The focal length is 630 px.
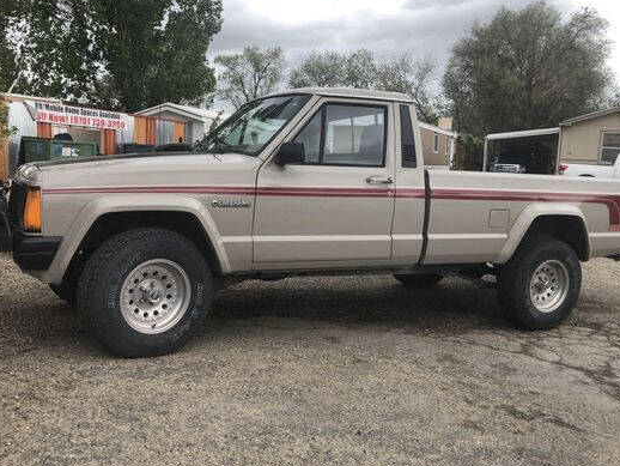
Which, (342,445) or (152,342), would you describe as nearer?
(342,445)

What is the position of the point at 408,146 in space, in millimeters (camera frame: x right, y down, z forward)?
(795, -692, 5107)

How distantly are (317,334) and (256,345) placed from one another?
23.7 inches

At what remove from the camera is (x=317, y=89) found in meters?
4.97

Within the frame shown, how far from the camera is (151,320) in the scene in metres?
4.36

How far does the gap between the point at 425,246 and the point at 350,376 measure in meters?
1.45

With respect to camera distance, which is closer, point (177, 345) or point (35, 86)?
point (177, 345)

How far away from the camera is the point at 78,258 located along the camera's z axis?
4609mm

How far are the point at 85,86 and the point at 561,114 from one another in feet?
95.5

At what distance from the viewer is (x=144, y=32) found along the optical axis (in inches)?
1380

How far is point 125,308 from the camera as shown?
13.9 ft

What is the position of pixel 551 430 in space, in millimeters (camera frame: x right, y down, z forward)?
(1367, 1120, 3544)

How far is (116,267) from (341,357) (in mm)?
1706

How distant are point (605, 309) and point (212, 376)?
4.53 m

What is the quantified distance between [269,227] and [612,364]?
9.28 feet

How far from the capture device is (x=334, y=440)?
10.7ft

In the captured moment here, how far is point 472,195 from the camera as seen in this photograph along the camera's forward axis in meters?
5.25

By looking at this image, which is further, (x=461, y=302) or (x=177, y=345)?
(x=461, y=302)

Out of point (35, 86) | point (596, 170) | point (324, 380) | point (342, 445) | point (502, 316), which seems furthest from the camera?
point (35, 86)

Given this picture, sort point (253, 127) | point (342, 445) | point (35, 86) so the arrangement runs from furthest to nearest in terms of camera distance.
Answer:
point (35, 86) > point (253, 127) > point (342, 445)

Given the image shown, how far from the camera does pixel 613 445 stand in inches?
134

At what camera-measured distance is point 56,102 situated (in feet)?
71.1

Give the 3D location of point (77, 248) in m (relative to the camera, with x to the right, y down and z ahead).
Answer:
(-1.50, 0.10, 4.12)
